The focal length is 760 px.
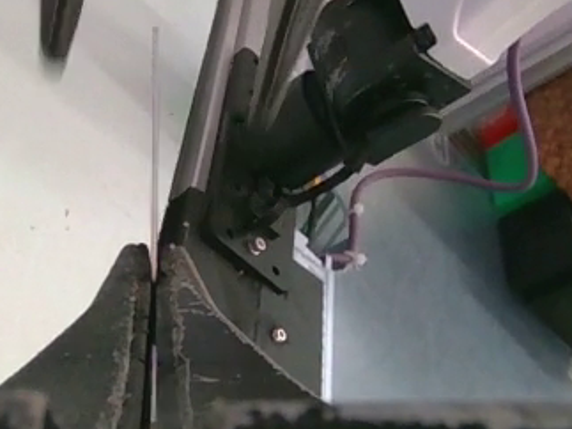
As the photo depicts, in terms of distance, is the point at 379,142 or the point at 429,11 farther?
the point at 379,142

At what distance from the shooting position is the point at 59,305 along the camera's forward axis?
33.2 centimetres

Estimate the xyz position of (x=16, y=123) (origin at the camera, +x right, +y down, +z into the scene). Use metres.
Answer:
(-0.134, -0.045, 0.361)

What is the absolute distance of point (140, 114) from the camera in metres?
0.446

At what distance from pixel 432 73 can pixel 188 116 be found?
16.4cm

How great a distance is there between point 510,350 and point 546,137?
0.209 m

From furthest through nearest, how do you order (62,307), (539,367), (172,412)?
(539,367), (62,307), (172,412)

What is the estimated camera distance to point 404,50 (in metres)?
0.414

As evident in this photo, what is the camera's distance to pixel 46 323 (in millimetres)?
322

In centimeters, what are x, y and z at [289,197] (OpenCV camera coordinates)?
(0.0, -1.1, 49.3)

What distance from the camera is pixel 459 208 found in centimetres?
79.4

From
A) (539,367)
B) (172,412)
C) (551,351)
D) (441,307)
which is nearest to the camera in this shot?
(172,412)

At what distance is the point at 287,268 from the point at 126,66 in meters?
0.160

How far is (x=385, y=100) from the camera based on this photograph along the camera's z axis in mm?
437

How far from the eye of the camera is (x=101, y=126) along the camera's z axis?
0.412 metres

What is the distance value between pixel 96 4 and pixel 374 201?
0.288 meters

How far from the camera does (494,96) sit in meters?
0.816

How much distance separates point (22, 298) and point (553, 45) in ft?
1.982

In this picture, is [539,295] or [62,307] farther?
[539,295]

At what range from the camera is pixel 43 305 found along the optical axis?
0.325m

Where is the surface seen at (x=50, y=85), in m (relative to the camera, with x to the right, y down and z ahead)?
(-0.127, -0.069, 0.393)

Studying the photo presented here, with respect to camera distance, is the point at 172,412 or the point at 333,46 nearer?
the point at 172,412

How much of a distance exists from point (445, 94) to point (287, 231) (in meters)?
0.129
